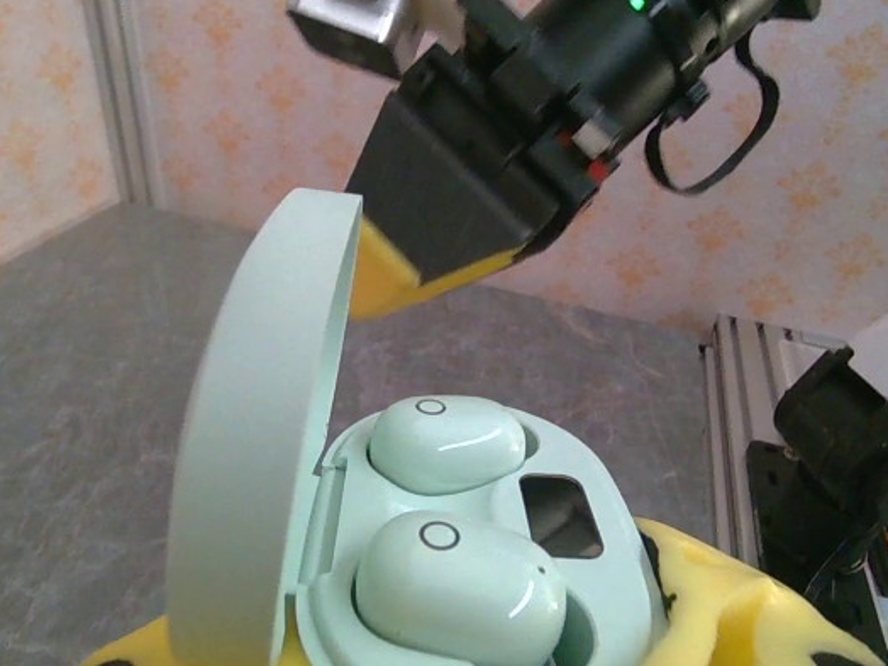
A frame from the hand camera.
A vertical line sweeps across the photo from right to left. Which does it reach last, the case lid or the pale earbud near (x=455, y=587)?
The case lid
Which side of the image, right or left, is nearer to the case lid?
Left
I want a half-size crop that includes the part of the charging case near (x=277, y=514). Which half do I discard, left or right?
Right
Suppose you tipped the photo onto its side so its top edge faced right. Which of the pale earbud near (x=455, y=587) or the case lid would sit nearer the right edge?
The case lid
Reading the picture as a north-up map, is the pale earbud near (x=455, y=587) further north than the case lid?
No
